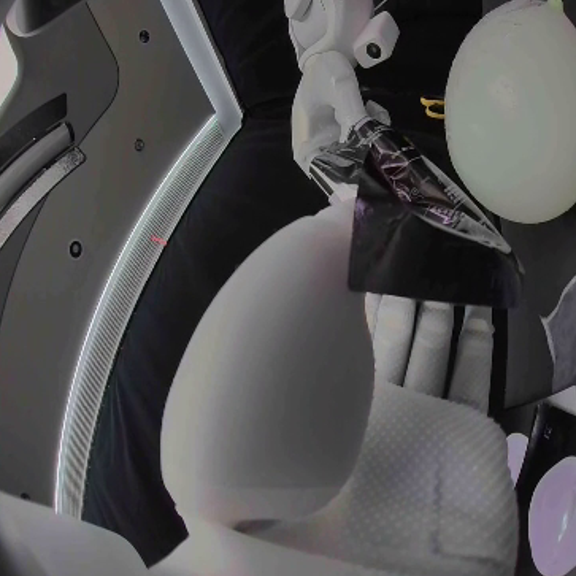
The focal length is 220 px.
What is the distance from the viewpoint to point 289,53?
988mm

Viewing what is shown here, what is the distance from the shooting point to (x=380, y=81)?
862 mm

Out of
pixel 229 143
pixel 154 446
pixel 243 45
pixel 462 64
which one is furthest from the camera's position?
pixel 229 143

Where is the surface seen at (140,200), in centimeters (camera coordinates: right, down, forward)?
(-91.2, -39.9, 112.0)

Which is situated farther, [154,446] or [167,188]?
[167,188]

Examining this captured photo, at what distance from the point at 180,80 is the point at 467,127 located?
1.548 meters

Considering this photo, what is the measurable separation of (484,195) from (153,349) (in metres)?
1.275

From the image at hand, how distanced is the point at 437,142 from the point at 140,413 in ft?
5.691

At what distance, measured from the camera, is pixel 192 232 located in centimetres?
119.2

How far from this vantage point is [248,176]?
1148 mm

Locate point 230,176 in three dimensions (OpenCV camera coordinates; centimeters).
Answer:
(-35.9, -53.1, 122.7)

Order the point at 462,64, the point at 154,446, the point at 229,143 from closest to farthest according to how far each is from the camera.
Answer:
the point at 462,64 → the point at 154,446 → the point at 229,143

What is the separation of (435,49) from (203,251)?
1391 millimetres

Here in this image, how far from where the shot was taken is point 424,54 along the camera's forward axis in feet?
2.056

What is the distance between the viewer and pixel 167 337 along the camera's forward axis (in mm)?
981

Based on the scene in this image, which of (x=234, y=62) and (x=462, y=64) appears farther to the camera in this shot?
(x=234, y=62)

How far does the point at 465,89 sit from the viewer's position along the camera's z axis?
0.103 meters

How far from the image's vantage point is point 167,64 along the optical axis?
927 millimetres

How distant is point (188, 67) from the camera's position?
102.1 cm

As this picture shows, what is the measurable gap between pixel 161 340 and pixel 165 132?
0.973 metres

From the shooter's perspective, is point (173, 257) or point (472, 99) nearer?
point (472, 99)

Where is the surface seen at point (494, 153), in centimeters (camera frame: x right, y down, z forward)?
(15.7, -8.2, 10.3)

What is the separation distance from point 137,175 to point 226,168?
22.11 inches
